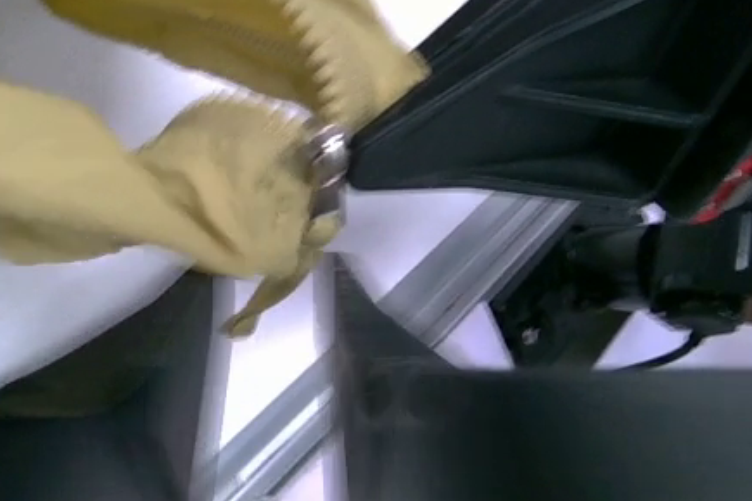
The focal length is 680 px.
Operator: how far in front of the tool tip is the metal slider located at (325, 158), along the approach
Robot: 14 mm
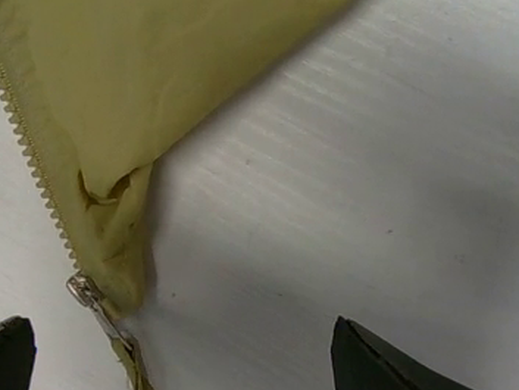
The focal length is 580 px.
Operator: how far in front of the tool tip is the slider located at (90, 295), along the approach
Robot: 29 mm
